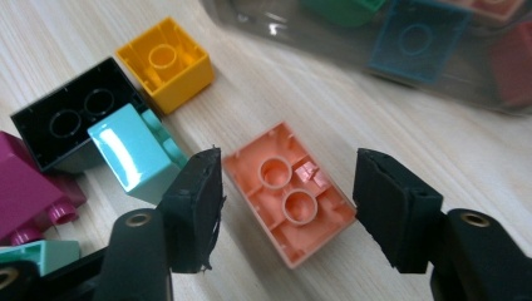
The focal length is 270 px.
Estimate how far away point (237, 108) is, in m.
0.140
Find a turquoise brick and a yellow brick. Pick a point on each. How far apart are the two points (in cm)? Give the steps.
Turquoise brick: pixel (136, 153), depth ≈ 9.9 cm
Yellow brick: pixel (166, 62), depth ≈ 13.1 cm
Offset in the image plane ≈ 4.4 cm
Depth offset = 13.1 - 9.9 = 3.2 cm
Straight-line distance = √(offset in the image plane² + depth offset²) = √(4.4² + 3.2²) = 5.4 cm
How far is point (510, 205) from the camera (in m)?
0.123
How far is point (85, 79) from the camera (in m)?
0.120
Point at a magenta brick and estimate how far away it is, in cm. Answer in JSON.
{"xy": [25, 188], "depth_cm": 10.4}
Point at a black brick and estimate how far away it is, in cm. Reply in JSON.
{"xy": [69, 128], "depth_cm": 11.6}
